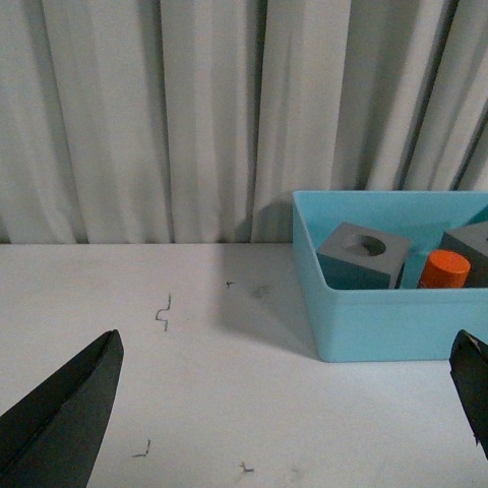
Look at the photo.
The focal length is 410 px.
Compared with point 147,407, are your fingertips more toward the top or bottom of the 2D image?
Top

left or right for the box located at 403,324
Right

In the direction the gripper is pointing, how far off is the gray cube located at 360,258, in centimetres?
31.5 cm

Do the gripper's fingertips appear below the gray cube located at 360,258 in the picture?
Yes

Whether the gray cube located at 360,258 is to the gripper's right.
Yes

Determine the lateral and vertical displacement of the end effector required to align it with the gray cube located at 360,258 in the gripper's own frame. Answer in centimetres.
Right 12.6 cm; down 16.8 cm

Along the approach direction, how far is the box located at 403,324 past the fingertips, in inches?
9.3 in

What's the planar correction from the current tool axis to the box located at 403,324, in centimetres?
Right 15.4 cm; down 19.9 cm

